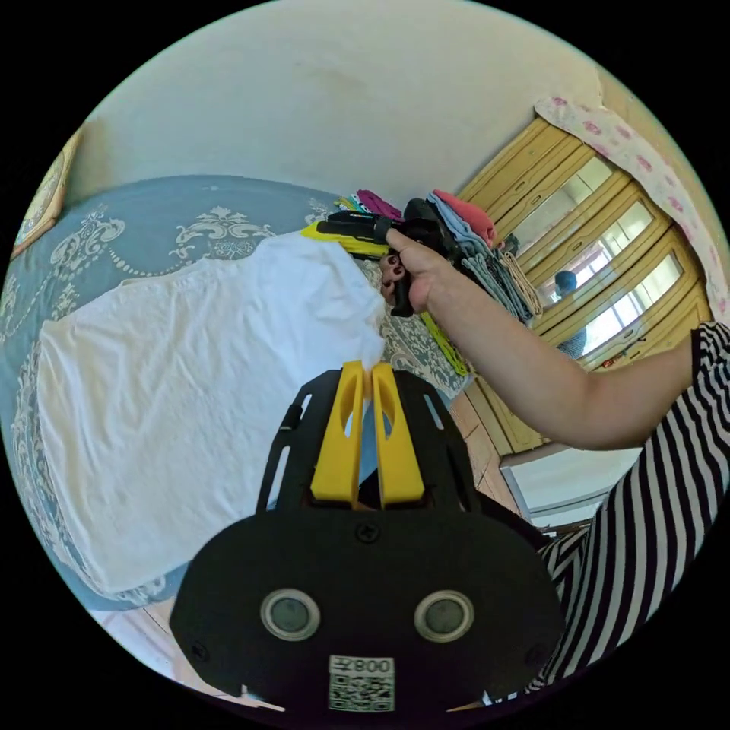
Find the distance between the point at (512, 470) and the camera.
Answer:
149 cm
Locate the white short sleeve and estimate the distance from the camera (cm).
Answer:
(190, 395), 22 cm
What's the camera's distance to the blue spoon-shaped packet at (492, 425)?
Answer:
not in the image
